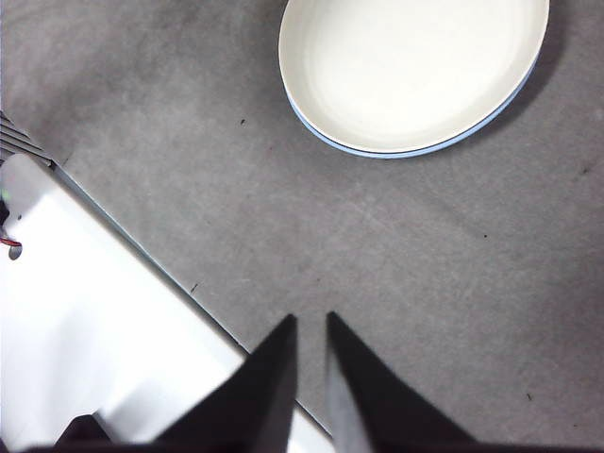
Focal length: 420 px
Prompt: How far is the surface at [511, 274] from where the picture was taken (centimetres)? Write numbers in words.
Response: Twenty-nine centimetres.

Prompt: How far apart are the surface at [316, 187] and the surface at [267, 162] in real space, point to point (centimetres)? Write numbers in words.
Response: Five centimetres.

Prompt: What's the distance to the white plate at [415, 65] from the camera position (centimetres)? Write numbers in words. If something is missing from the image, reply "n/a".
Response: Thirty-four centimetres.

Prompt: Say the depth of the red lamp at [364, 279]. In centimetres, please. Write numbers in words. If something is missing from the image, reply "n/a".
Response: n/a

